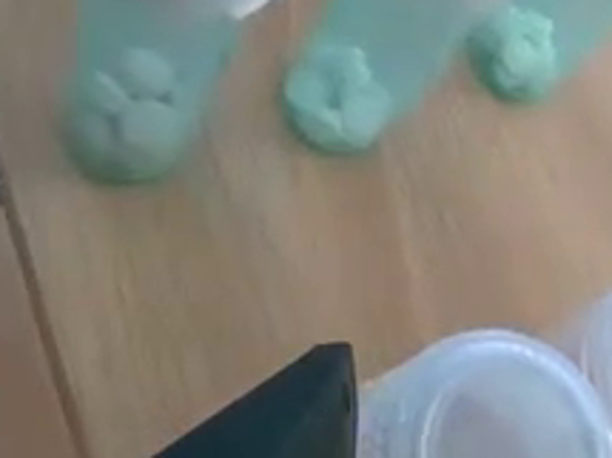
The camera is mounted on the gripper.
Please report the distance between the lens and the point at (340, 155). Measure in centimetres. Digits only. 17.9
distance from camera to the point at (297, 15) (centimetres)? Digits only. 18.8
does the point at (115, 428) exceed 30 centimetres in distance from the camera No
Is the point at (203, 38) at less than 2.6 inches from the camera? No
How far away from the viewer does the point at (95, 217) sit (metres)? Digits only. 0.163
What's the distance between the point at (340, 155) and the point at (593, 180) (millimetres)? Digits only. 59
